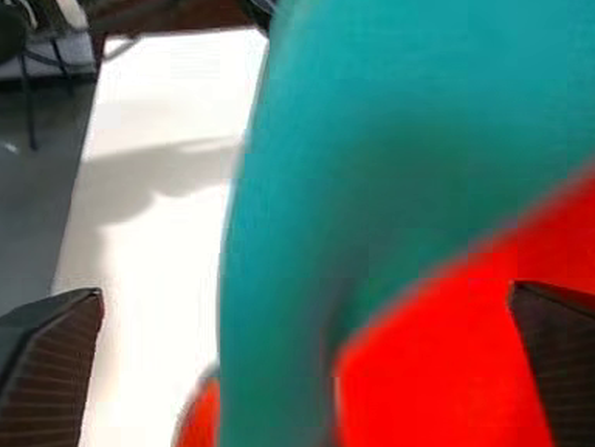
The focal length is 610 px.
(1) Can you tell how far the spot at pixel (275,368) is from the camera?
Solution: approx. 88 mm
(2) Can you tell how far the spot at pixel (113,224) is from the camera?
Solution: approx. 401 mm
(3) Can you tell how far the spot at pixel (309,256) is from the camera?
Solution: approx. 80 mm
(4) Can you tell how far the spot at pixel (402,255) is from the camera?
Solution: approx. 85 mm
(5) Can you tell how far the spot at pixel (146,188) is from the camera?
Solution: approx. 434 mm
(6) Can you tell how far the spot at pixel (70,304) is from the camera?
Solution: approx. 85 mm
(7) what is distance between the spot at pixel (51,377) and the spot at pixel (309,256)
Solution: approx. 36 mm
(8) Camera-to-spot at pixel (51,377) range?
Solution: approx. 75 mm
